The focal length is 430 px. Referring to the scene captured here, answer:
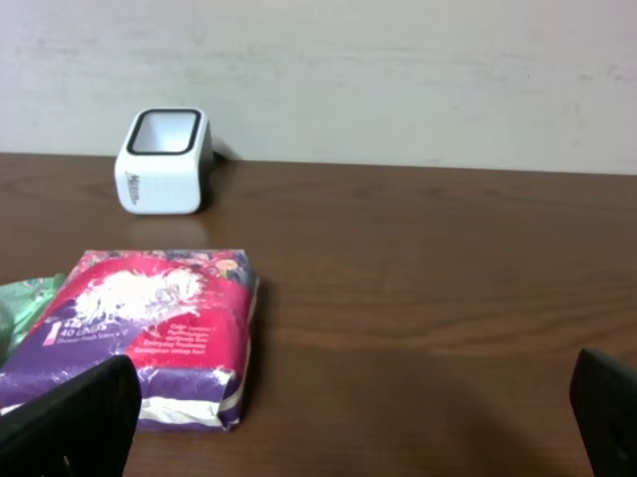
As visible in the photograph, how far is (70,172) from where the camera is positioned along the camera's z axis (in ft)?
1.94

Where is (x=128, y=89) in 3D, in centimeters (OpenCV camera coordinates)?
(-24.8, -19.5, 57.8)

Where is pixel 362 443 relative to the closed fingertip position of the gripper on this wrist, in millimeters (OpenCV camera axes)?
(20, 87, 159)

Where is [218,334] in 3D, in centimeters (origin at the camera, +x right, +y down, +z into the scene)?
(-5.8, 5.6, 25.7)

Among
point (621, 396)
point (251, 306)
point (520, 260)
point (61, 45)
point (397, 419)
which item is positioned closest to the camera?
point (621, 396)

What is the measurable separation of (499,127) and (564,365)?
35.9 cm

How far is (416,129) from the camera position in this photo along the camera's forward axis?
570mm

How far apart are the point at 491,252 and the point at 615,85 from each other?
30.2 cm

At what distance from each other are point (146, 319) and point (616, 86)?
590 mm

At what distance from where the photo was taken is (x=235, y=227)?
1.540 feet

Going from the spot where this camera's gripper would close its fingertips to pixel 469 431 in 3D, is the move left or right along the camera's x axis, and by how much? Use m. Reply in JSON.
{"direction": "right", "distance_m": 0.086}

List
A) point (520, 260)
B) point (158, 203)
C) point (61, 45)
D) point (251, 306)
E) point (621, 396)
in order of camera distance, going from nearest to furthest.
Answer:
1. point (621, 396)
2. point (251, 306)
3. point (520, 260)
4. point (158, 203)
5. point (61, 45)

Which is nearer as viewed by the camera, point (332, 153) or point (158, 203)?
point (158, 203)

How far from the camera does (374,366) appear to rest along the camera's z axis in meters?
0.30

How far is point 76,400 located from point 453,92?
0.55 metres

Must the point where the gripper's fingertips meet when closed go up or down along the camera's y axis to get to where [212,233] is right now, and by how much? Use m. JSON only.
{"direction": "up", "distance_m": 0.039}

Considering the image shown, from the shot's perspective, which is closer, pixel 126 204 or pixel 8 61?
pixel 126 204

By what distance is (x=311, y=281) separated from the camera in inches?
15.17

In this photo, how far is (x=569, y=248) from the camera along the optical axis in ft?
1.39

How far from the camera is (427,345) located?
31.8cm

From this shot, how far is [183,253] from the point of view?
1.047 ft

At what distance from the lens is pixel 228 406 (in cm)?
24.6

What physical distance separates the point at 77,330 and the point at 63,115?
46.3cm

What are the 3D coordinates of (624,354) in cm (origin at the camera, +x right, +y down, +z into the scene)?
(22.8, 8.7, 30.3)

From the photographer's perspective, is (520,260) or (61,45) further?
(61,45)

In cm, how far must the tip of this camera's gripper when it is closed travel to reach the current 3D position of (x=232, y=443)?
19.2

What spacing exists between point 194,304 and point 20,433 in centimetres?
20.8
